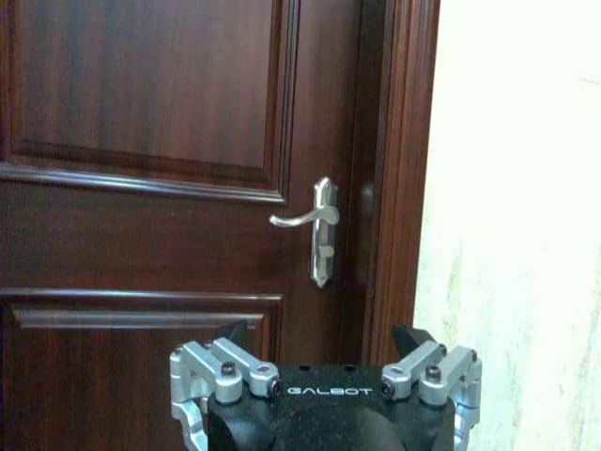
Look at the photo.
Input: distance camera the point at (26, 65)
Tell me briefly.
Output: The point at (26, 65) appears at a camera distance of 444 millimetres.
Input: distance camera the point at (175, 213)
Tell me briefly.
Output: The point at (175, 213) appears at a camera distance of 495 millimetres.
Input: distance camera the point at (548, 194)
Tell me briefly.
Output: The point at (548, 194) appears at a camera distance of 545 millimetres.
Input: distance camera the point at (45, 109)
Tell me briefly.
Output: The point at (45, 109) appears at a camera distance of 451 millimetres.
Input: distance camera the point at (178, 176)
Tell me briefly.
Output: The point at (178, 176) appears at a camera distance of 497 millimetres.
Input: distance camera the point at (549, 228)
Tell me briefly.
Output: The point at (549, 228) appears at a camera distance of 550 millimetres.
